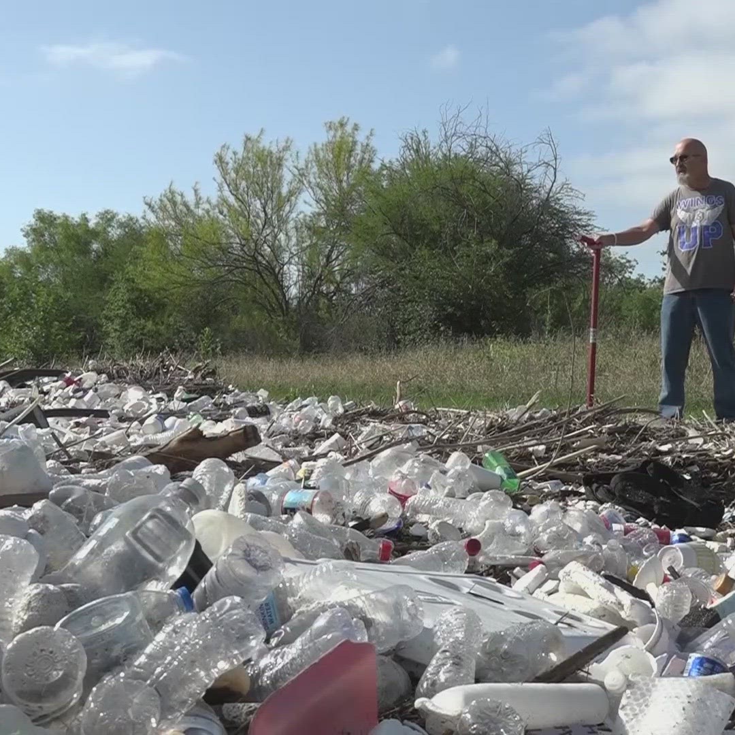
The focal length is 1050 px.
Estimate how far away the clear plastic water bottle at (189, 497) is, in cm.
305.5
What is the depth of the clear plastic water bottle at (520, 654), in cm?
210.4
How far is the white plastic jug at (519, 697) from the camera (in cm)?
190.1
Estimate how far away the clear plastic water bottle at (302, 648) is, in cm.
190.4
